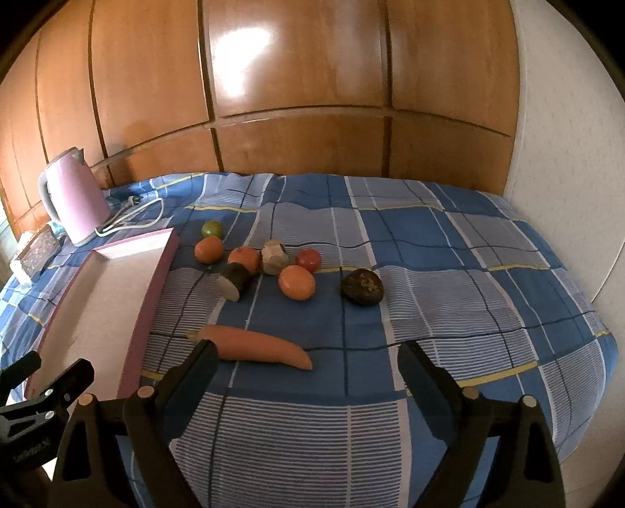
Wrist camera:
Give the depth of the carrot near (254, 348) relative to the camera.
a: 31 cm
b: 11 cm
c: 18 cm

c

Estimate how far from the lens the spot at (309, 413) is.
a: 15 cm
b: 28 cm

a

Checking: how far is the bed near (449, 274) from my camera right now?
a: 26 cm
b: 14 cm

a

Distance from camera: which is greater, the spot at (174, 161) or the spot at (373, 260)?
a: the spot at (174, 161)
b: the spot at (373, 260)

a

